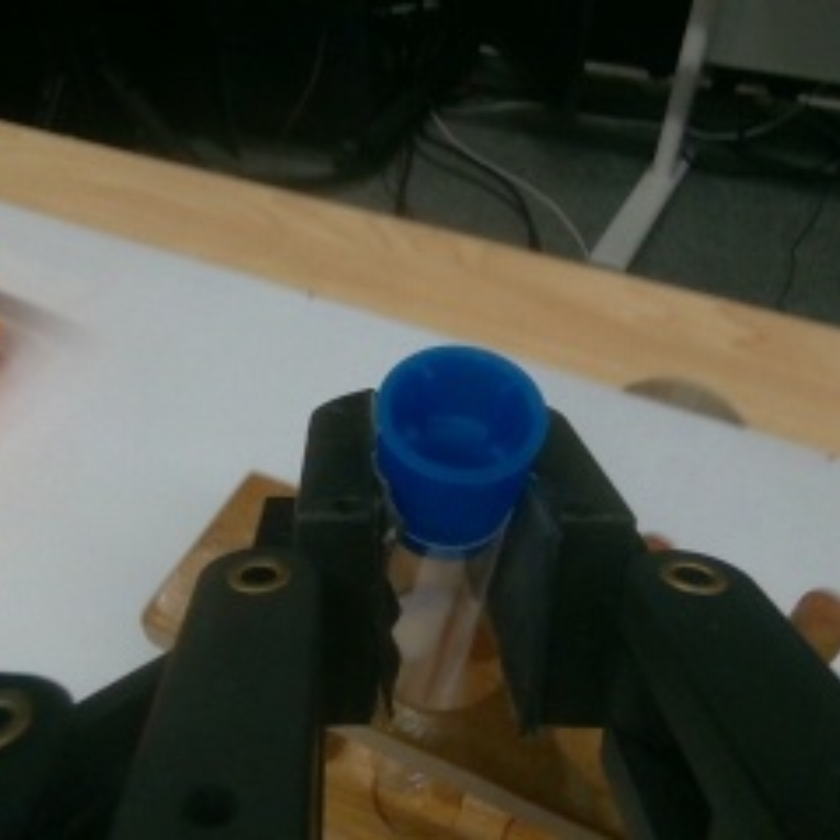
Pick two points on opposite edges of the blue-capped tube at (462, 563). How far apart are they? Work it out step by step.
Actual span ≈ 4.3 cm
Edge pixels: (462, 348), (462, 701)
Span in the image = 701 − 348 = 353 px
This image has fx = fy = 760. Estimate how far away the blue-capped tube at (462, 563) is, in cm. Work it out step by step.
Distance = focal length × actual span ÷ span in the image = 760 × 4.3 ÷ 353 = 9.3 cm
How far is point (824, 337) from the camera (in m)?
0.318
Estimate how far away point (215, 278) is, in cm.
33.6
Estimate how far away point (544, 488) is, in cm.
8.1
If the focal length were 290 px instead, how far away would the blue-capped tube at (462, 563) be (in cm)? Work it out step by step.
Distance = focal length × actual span ÷ span in the image = 290 × 4.3 ÷ 353 = 3.5 cm
